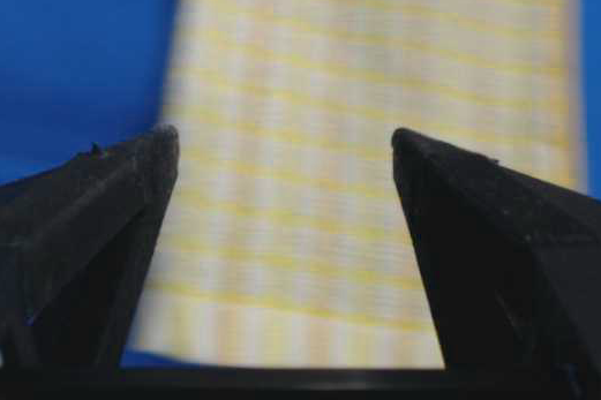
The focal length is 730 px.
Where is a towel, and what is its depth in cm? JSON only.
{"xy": [372, 77], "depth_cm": 24.6}
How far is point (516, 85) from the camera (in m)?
0.255
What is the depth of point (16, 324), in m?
0.092
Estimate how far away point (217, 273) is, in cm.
22.2
